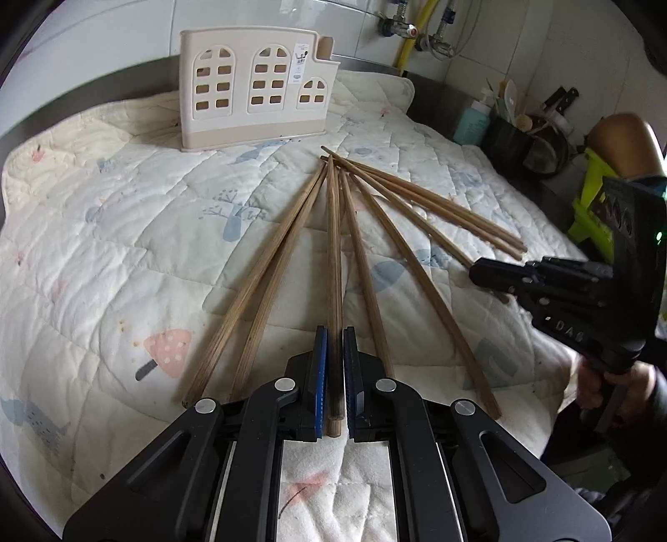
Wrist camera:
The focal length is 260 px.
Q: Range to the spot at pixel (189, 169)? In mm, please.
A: Approx. 207 mm
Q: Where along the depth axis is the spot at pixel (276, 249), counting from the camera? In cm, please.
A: Approx. 15.9 cm
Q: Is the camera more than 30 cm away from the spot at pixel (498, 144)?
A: Yes
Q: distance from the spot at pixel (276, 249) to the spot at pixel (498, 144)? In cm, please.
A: Approx. 54.9 cm
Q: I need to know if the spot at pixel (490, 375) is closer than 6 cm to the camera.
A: No
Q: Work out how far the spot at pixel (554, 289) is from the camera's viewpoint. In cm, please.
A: Approx. 11.9 cm
